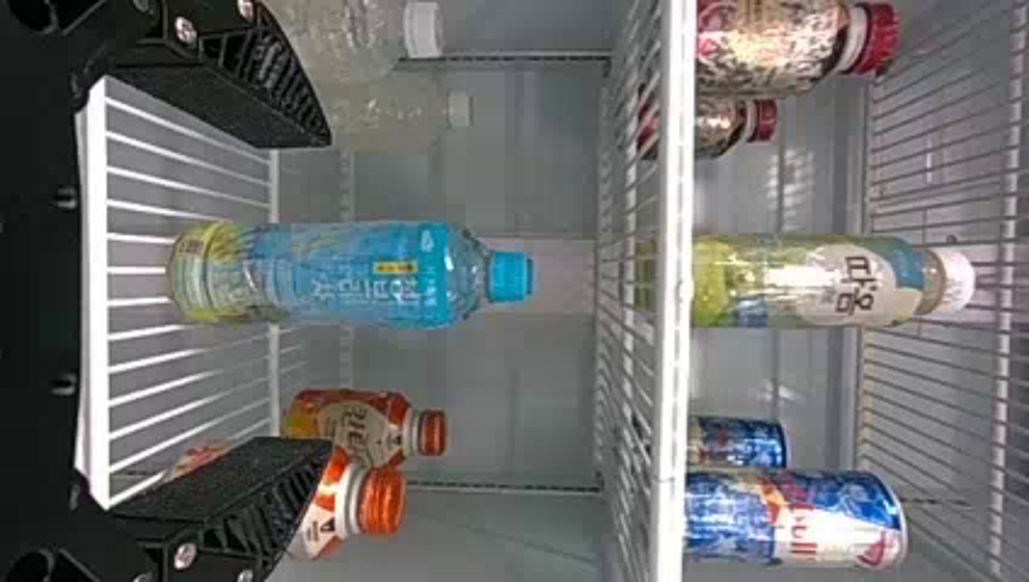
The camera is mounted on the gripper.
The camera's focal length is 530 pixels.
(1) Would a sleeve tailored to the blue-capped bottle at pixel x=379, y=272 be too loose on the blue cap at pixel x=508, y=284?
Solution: Yes.
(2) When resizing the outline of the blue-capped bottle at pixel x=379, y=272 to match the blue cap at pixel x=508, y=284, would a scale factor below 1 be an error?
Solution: No.
